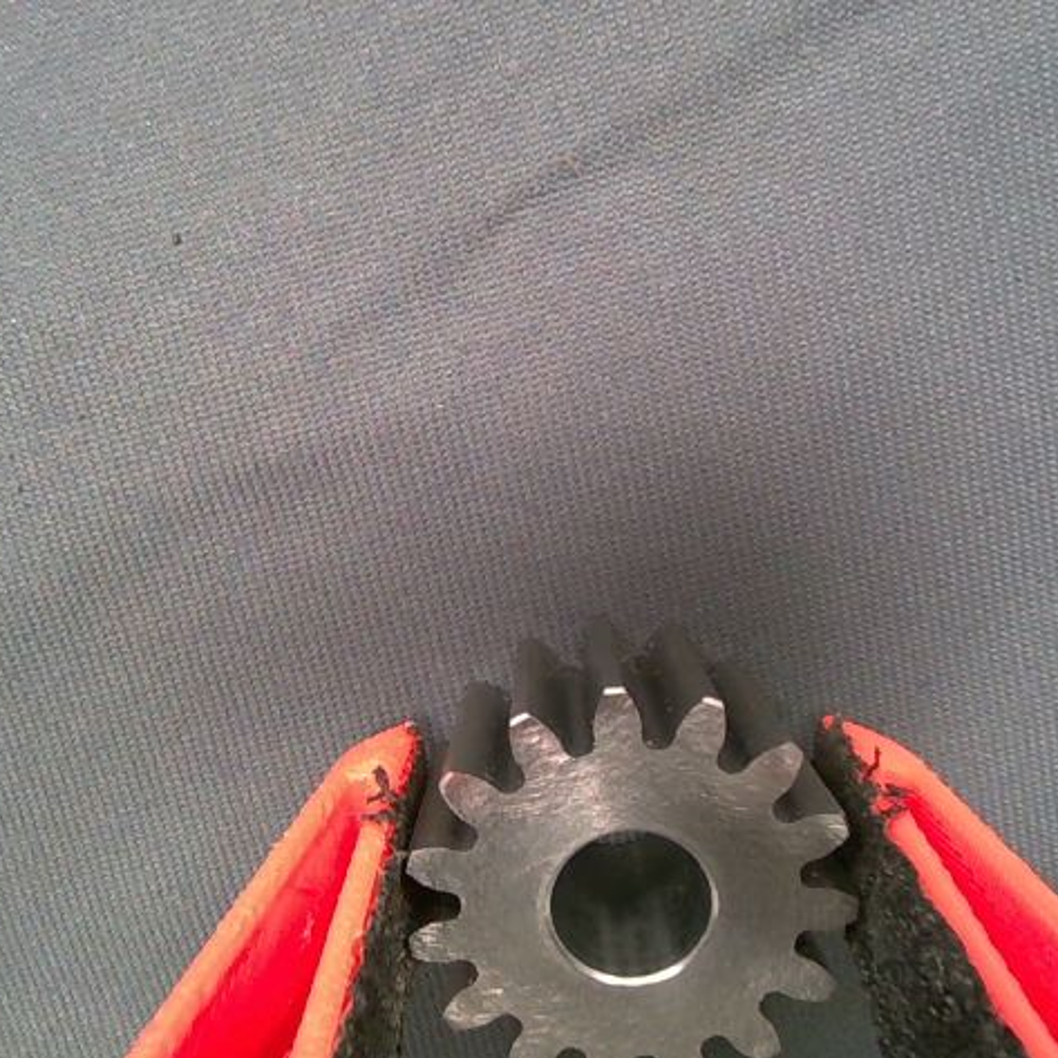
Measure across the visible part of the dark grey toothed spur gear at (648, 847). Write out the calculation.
Physical size ≈ 3.7 cm
Opposite edges: (412, 847), (835, 847)
Size in pixels = 835 - 412 = 423 px
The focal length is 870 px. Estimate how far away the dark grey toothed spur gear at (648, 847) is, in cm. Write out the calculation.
Distance from the camera = focal length · physical size / size in pixels = 870 · 3.7 / 423 = 7.6 cm
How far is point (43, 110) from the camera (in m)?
0.089
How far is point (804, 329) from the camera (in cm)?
9.4
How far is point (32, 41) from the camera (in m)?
0.088
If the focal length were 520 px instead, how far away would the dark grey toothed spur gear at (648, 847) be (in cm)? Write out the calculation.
Distance from the camera = focal length · physical size / size in pixels = 520 · 3.7 / 423 = 4.5 cm
